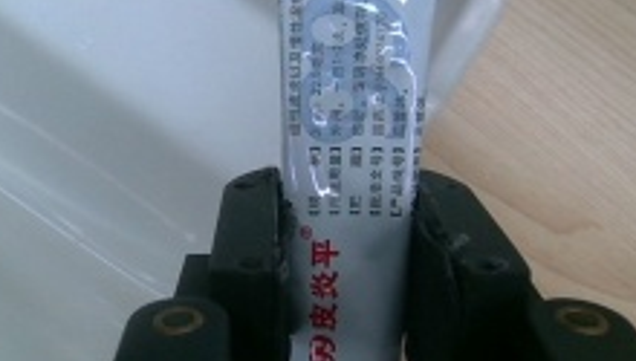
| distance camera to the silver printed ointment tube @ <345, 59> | 0.081 m |
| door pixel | not visible |
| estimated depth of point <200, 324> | 0.067 m |
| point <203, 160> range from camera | 0.264 m |
